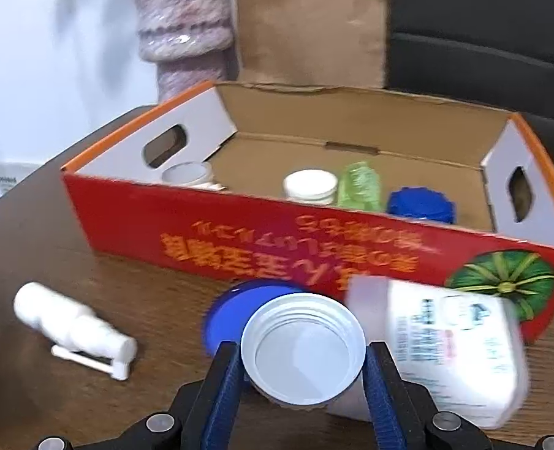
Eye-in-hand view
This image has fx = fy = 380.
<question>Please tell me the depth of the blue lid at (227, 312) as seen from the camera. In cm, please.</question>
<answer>Approx. 19.4 cm.</answer>
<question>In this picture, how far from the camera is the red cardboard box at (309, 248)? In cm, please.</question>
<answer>Approx. 19.0 cm.</answer>
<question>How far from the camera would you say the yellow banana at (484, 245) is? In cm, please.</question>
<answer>I don't see the yellow banana anywhere in the frame.</answer>
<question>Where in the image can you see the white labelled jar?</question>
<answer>(450, 346)</answer>
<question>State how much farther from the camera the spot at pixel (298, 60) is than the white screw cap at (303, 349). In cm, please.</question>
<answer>Approx. 32.4 cm.</answer>
